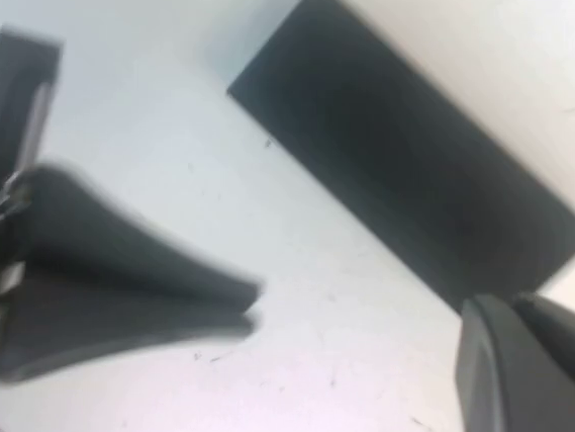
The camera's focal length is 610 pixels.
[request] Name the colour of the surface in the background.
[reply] White
[request] does the camera sit more than 0.55 m from the spot at column 408, row 159
[reply] no
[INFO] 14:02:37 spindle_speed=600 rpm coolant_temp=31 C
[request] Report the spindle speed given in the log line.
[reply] The spindle speed is 600 rpm.
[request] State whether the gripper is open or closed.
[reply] The gripper is open.
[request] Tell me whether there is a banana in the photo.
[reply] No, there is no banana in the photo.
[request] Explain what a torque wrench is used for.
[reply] A torque wrench is used to tighten a bolt or nut to a specific torque.
